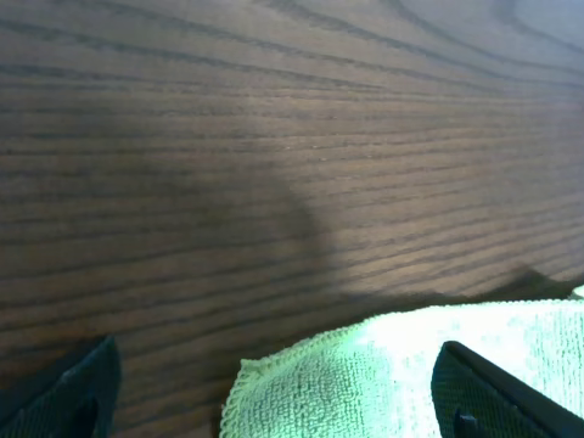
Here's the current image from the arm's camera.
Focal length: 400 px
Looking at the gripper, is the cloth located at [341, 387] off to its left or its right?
right
